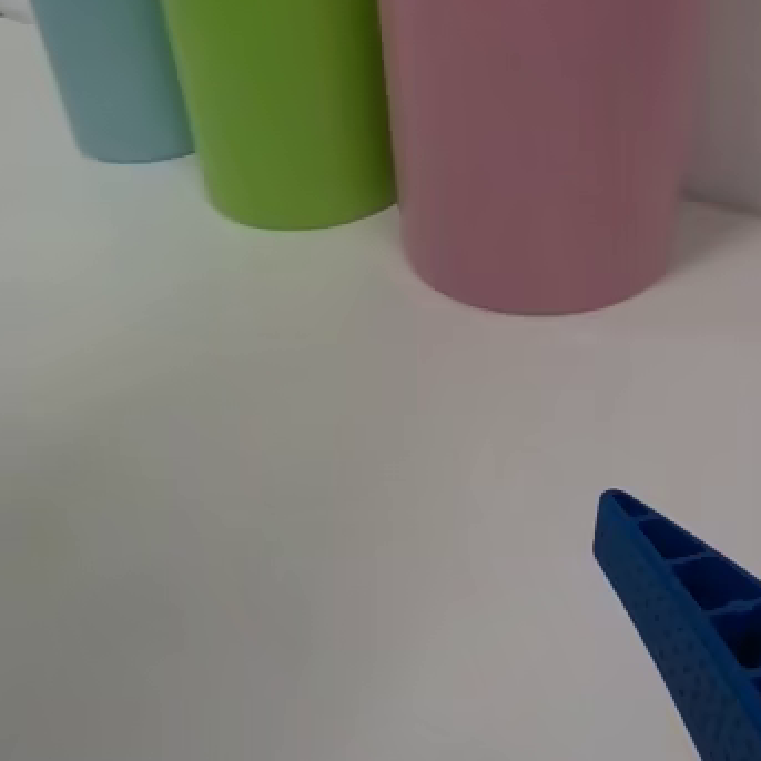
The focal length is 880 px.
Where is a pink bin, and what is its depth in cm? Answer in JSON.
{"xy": [542, 3], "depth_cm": 35.6}
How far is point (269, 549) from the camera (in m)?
0.351
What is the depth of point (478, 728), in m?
0.280
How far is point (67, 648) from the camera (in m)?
0.326
